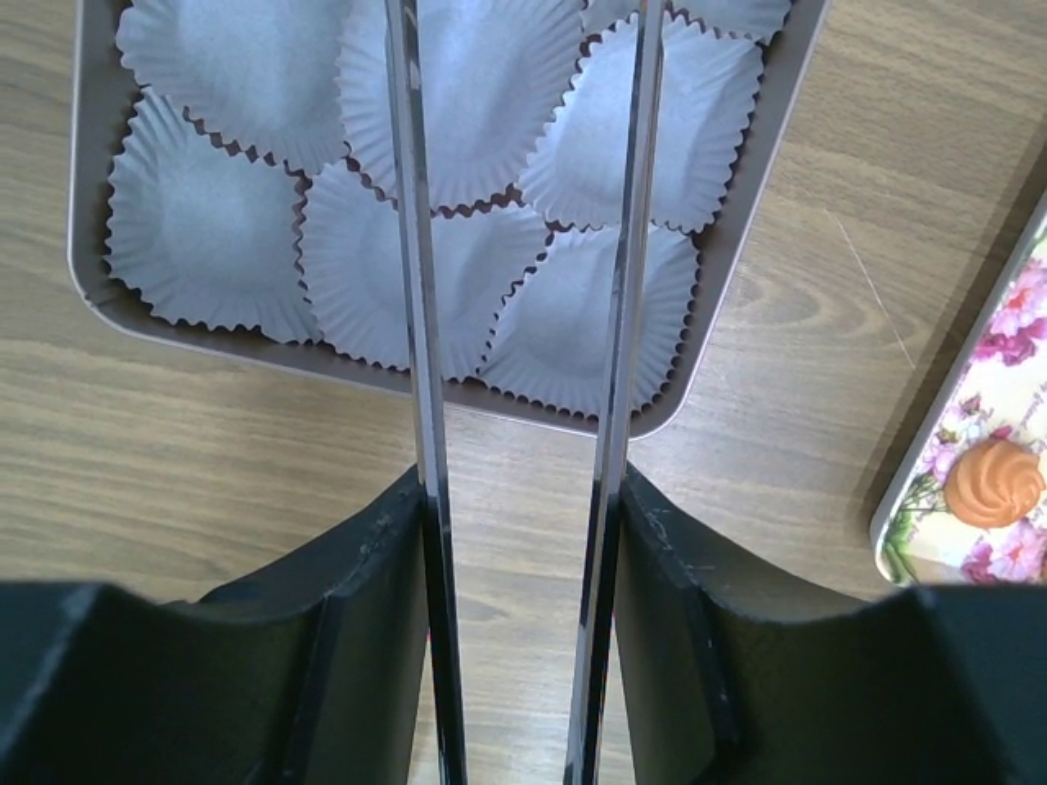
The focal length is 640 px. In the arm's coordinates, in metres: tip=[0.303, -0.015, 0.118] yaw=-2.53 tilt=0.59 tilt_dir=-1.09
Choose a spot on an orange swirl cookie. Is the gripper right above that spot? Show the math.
Orange swirl cookie: at (993, 486)
Going straight down, the gripper lands at: (504, 379)
Offset right in the image ≈ 0.213 m
Offset up in the image ≈ -0.059 m
Image right, in the arm's axes = (cos(yaw), sin(yaw)) = (cos(-2.53), sin(-2.53)) = (-0.819, -0.574)
Image up, in the arm's axes = (-sin(yaw), cos(yaw)) = (0.574, -0.819)
Move = offset right × image right + offset up × image up = 0.213 × (-0.819, -0.574) + (-0.059) × (0.574, -0.819) = (-0.208, -0.074) m
Goal = tip + move = (0.303, -0.015) + (-0.208, -0.074) = (0.095, -0.089) m
Length of the move = √((-0.208)² + (-0.074)²) = 0.221 m
Lined up (within 0.02 m)? 0.221 ≥ 0.02, so no
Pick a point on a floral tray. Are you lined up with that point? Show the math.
Floral tray: at (993, 393)
Going straight down, the gripper lands at: (504, 379)
Offset right in the image ≈ 0.213 m
Offset up in the image ≈ -0.020 m
Image right, in the arm's axes = (cos(yaw), sin(yaw)) = (cos(-2.53), sin(-2.53)) = (-0.819, -0.574)
Image up, in the arm's axes = (-sin(yaw), cos(yaw)) = (0.574, -0.819)
Move = offset right × image right + offset up × image up = 0.213 × (-0.819, -0.574) + (-0.020) × (0.574, -0.819) = (-0.186, -0.106) m
Goal = tip + move = (0.303, -0.015) + (-0.186, -0.106) = (0.117, -0.121) m
Length of the move = √((-0.186)² + (-0.106)²) = 0.214 m
Lined up (within 0.02 m)? 0.214 ≥ 0.02, so no
